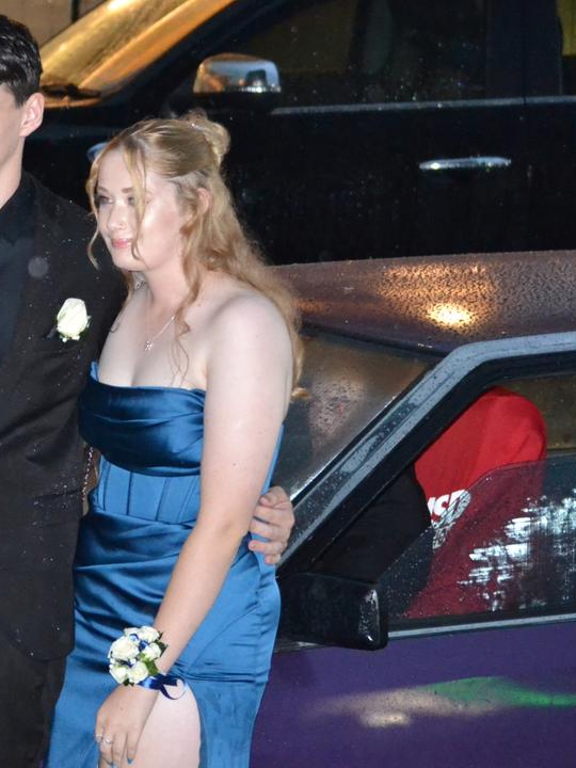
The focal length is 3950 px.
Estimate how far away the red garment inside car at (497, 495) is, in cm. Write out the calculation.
Edge pixels: (493, 388), (480, 613)
Physical span ~ 35.7 cm
Apparent span = sqrt((493 - 480)**2 + (613 - 388)**2) = 225 px
Distance = focal length * physical span / apparent span = 3950 * 35.7 / 225 = 626.7 cm
